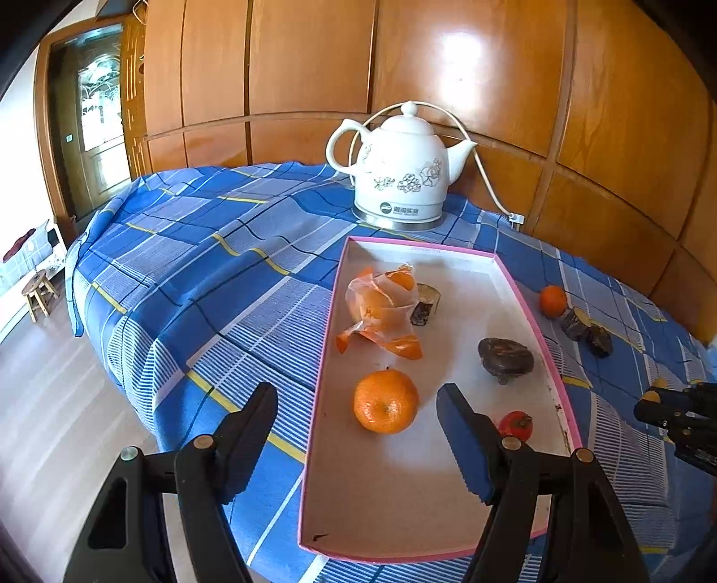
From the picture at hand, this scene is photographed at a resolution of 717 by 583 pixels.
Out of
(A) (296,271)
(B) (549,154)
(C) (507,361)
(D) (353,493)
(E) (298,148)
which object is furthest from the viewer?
(E) (298,148)

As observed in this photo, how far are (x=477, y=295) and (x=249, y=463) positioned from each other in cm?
28.0

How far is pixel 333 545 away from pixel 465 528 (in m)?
0.082

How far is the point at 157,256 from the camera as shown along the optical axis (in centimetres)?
32.9

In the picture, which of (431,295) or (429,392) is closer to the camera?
(429,392)

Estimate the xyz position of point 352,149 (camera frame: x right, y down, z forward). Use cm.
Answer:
(-0.9, -36.9, 54.6)

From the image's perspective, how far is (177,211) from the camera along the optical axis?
454 mm

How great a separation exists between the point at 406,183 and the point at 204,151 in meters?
0.808

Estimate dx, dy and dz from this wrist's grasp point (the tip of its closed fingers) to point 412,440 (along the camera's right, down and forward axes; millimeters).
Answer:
(38, 51, 39)

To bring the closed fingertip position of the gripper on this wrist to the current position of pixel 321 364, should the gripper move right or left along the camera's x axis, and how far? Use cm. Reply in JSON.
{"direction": "left", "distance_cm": 2.3}

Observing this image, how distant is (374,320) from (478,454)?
0.131 m

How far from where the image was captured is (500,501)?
49mm

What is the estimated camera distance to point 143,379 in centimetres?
18.3

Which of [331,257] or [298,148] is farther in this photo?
[298,148]

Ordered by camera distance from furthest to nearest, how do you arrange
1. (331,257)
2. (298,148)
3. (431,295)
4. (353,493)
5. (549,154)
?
(298,148) → (549,154) → (331,257) → (431,295) → (353,493)

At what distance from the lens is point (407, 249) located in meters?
0.314

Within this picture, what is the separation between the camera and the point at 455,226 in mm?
424

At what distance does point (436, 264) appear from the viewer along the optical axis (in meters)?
0.321

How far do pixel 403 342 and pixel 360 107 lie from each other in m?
0.541

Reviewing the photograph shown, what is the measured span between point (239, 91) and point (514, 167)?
738 mm

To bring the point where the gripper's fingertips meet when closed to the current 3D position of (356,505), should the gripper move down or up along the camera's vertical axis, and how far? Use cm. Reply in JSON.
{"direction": "down", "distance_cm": 8.0}

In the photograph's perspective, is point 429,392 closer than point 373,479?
No

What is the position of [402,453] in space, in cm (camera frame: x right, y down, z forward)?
(3.0, 9.2, 16.2)

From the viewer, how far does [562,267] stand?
37.9cm

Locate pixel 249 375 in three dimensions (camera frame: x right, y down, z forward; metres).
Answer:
(-0.083, 0.049, 0.201)

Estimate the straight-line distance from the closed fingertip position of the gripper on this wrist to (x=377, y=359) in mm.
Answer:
89

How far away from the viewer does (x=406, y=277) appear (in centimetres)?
23.3
